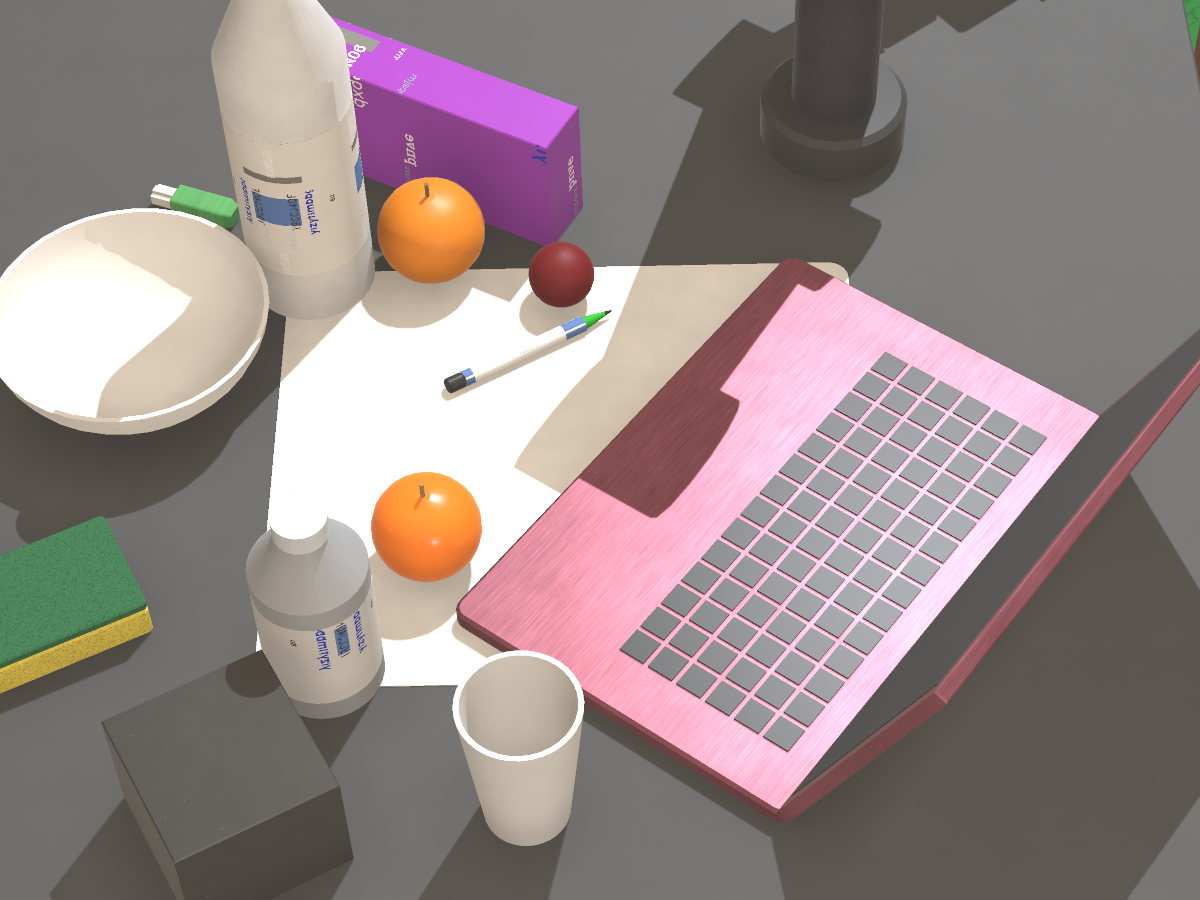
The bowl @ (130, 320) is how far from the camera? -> Roughly 1.6 m.
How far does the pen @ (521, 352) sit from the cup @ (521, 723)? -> Roughly 0.3 m.
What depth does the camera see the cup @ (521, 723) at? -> Roughly 1.4 m.
